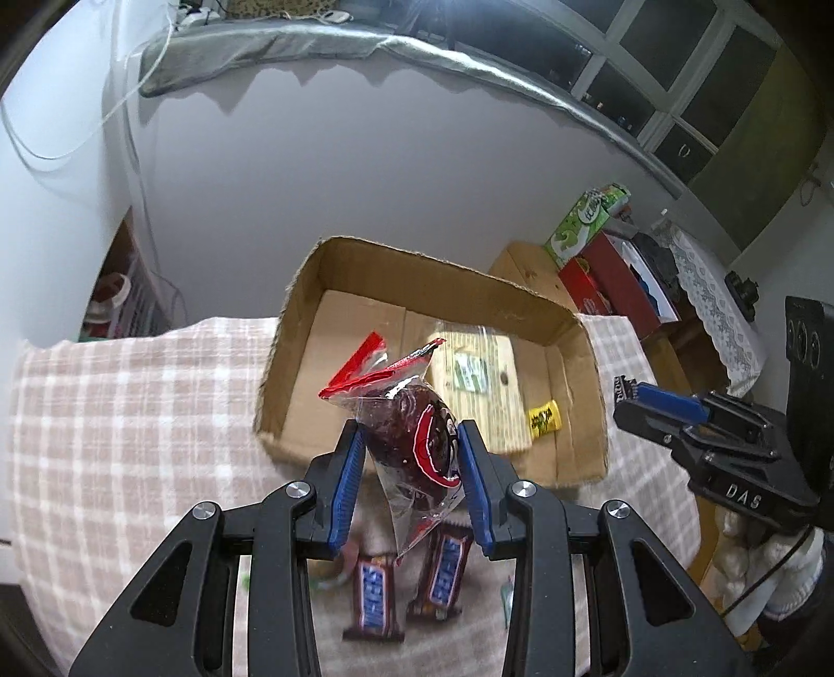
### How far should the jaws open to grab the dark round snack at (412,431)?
Around 3 centimeters.

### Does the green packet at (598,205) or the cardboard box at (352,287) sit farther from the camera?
The green packet.

